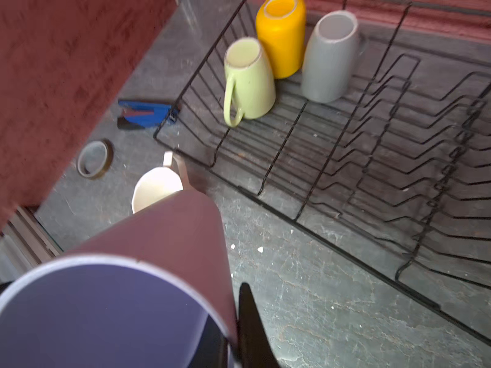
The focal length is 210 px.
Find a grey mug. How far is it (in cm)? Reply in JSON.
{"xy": [336, 46], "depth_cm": 27.6}
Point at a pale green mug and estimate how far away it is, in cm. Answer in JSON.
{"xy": [250, 90], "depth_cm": 33.2}
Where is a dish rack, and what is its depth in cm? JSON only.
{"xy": [399, 162], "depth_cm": 32.9}
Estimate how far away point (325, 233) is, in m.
0.330
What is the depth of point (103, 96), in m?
0.592
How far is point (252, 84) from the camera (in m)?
0.324
